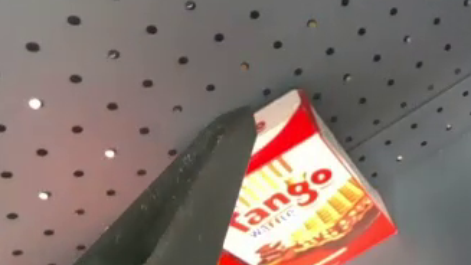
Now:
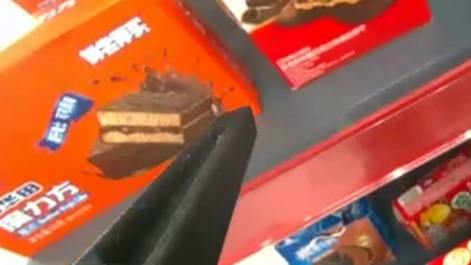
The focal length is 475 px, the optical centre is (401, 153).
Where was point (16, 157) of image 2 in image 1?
out of view
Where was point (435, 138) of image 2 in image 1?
out of view
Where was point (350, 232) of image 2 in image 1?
out of view
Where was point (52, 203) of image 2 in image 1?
out of view
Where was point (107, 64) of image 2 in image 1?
out of view
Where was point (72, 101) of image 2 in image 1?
out of view
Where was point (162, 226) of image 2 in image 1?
on the gripper
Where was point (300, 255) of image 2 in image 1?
out of view
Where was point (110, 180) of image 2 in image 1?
out of view
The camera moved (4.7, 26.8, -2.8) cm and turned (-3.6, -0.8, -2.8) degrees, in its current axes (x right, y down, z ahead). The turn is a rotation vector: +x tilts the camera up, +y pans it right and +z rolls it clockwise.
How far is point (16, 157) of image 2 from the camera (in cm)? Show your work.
Same point in image 1: out of view, so can't triangulate
Depth ≈ 24.5 cm
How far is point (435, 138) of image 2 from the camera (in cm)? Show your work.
Same point in image 1: out of view, so can't triangulate
Depth ≈ 27.6 cm
